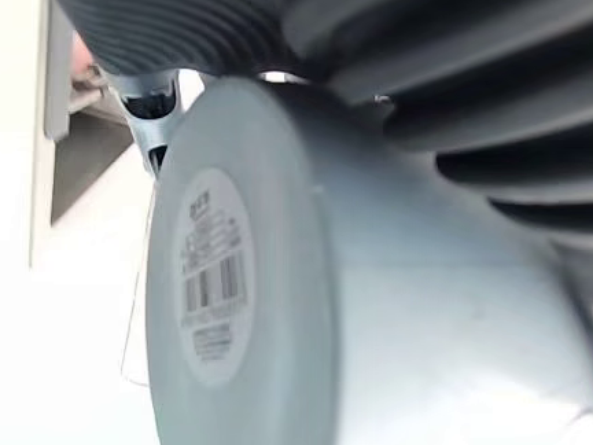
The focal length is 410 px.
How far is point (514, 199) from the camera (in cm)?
6.3
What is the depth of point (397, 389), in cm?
5.5
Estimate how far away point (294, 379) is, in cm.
6.0
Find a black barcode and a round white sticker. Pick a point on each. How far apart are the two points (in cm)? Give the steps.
Black barcode: pixel (214, 286), depth ~ 7.8 cm
Round white sticker: pixel (214, 252), depth ~ 7.9 cm
Difference in the image plane ~ 0.6 cm
Depth difference = 7.9 - 7.8 = 0.1 cm
Straight-line distance = sqrt(difference in the image plane**2 + depth difference**2) = sqrt(0.6**2 + 0.1**2) = 0.6 cm
